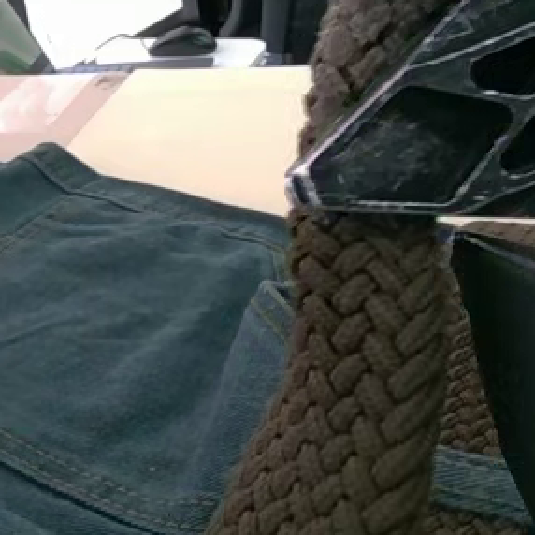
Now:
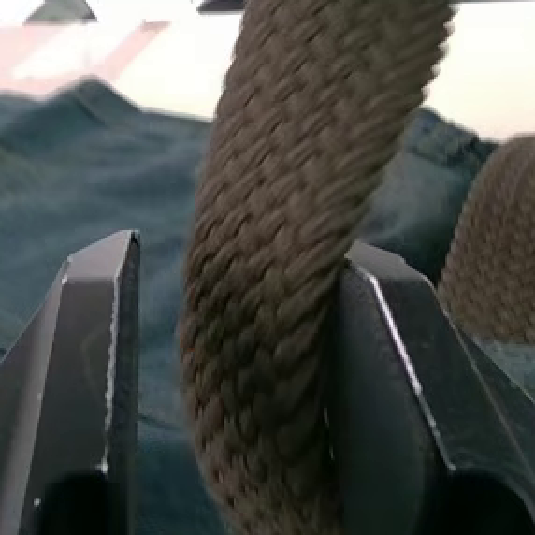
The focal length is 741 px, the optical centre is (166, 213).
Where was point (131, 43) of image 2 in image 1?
[88, 100]
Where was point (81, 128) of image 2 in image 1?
[40, 194]
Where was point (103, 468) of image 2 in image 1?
on the gripper
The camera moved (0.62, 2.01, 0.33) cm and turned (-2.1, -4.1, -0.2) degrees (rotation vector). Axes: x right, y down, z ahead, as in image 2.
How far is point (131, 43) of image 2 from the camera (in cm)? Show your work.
In image 1: (88, 100)
Lens distortion: small
With the camera's turn undone = (88, 100) rotated by (2.1, 4.1, 0.2) degrees = (141, 72)
Shift in y = 72 - 43 = 29 px
Pixels from centre = 72 - 213 = -141 px
Depth = (focal length × move down - pixels from centre × move ahead) / shift = (741 × 2.01 - (-141) × 0.33) / 29 = (1489.41 - (-46.53)) / 29 = 1535.94 / 29 = 53.0 cm
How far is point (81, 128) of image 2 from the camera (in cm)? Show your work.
In image 1: (40, 194)
Lens distortion: small
With the camera's turn undone = (40, 194) rotated by (2.1, 4.1, 0.2) degrees = (94, 167)
Shift in y = 167 - 128 = 39 px
Pixels from centre = 167 - 213 = -46 px
Depth = (focal length × move down - pixels from centre × move ahead) / shift = (741 × 2.01 - (-46) × 0.33) / 39 = (1489.41 - (-15.18)) / 39 = 1504.59 / 39 = 38.6 cm
